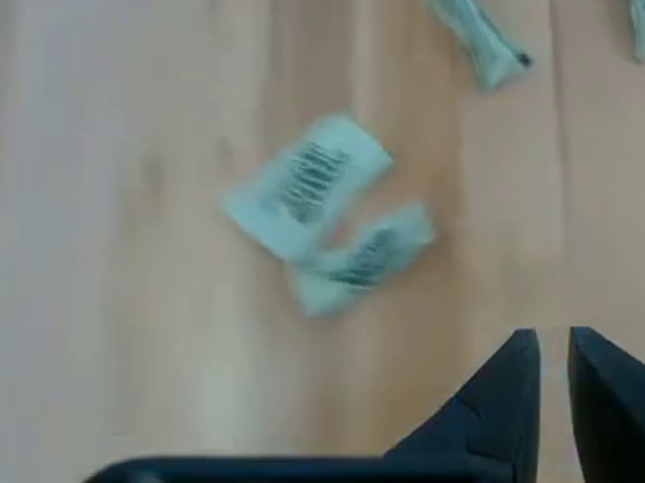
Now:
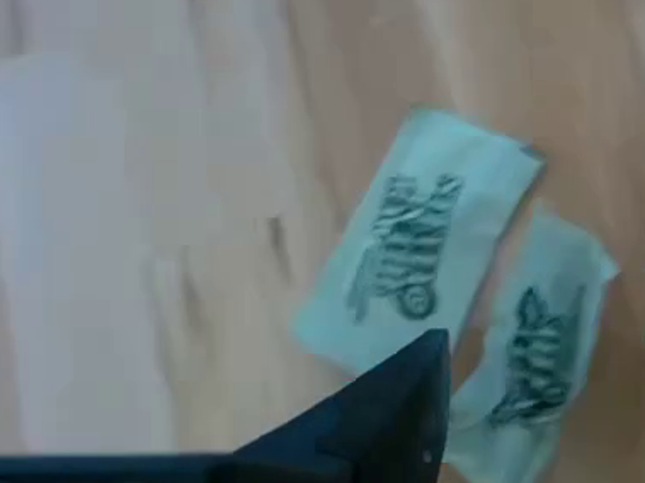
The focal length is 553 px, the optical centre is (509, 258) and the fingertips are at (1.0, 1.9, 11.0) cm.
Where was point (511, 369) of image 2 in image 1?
[356, 258]
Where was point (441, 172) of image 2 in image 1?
[340, 150]
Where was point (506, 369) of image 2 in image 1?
[353, 257]
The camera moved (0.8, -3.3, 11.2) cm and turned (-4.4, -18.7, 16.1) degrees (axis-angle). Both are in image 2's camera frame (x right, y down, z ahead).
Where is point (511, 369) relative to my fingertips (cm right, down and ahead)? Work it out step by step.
In image 1: (356, 258)
Lens distortion: small
Corrected for the turn = (356, 258) rotated by (4.4, 18.7, -16.1) degrees = (538, 233)
Shift in y = 233 - 369 = -136 px
Pixels from centre = 233 - 258 = -25 px
Depth = (focal length · move down - pixels from centre · move ahead) / shift = (553 · (-3.3) - (-25) · 11.2) / (-136) = (-1824.9 - (-280)) / (-136) = -1544.9 / (-136) = 11.4 cm
Right of the camera = (x - centre x) · depth / focal length = (511 - 509) · 11.4 / 553 = 0.0 cm
Down from the camera = (y - centre y) · depth / focal length = (369 - 258) · 11.4 / 553 = 2.3 cm
Offset = (right, down, depth) - fingertips = (0.0, 2.3, 11.4) - (1.0, 1.9, 11.0) = (-1.0, 0.4, 0.4) cm
Between the fingers? yes
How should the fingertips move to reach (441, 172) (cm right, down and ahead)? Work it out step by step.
In image 1: (340, 150)
Lens distortion: too large to triangulate
Depth by eye ≈ 12.5 cm
Right of the camera = (x - centre x) · depth / focal length = (441 - 509) · 12.5 / 553 = -1.5 cm
Down from the camera = (y - centre y) · depth / focal length = (172 - 258) · 12.5 / 553 = -1.9 cm
Offset = (right, down, depth) - fingertips = (-1.5, -1.9, 12.5) - (1.0, 1.9, 11.0) = (-2.5, -3.8, 1.5) cm
Between the fingers? no
